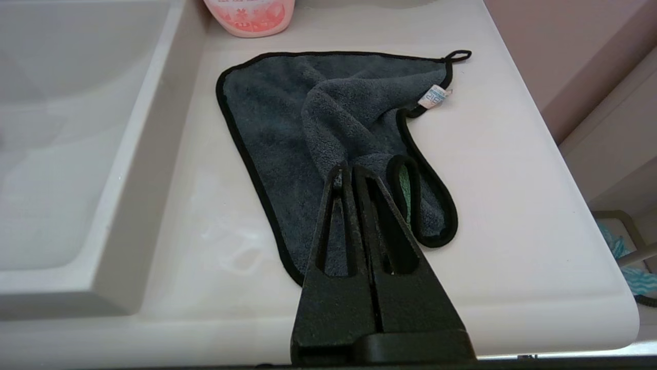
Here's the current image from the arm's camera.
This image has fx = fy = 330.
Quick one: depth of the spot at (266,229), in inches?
about 11.1 inches

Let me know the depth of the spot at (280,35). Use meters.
about 0.392 meters

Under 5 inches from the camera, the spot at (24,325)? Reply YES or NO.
NO

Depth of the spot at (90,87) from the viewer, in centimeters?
about 40.2 centimeters

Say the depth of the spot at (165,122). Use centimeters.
about 30.8 centimeters

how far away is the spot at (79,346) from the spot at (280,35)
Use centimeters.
about 35.7 centimeters

